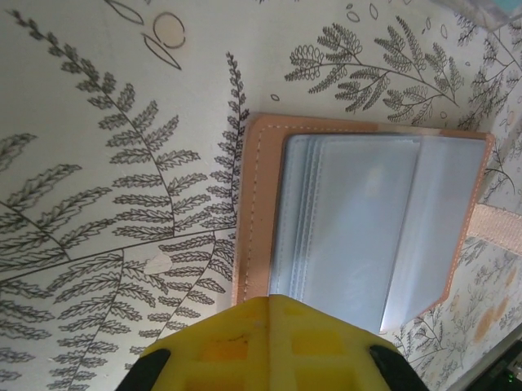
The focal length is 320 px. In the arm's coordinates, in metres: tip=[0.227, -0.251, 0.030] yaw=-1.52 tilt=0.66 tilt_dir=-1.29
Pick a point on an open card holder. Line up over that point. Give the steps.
Open card holder: pixel (359, 221)
Going straight down, the gripper lands at: (253, 298)
Error right in the image ≈ 0.042 m
Error up in the image ≈ 0.018 m
Image right, in the arm's axes = (cos(yaw), sin(yaw)) = (cos(-1.52), sin(-1.52)) = (0.051, -0.999)
Image up, in the arm's axes = (-sin(yaw), cos(yaw)) = (0.999, 0.051)
Move = error right · image right + error up · image up = 0.042 · (0.051, -0.999) + 0.018 · (0.999, 0.051) = (0.020, -0.041) m
New position = tip + move = (0.227, -0.251) + (0.020, -0.041) = (0.247, -0.292) m
Length of the move = √(0.020² + (-0.041)²) = 0.046 m
Lined up already (within 0.02 m)? 0.046 ≥ 0.02, so no
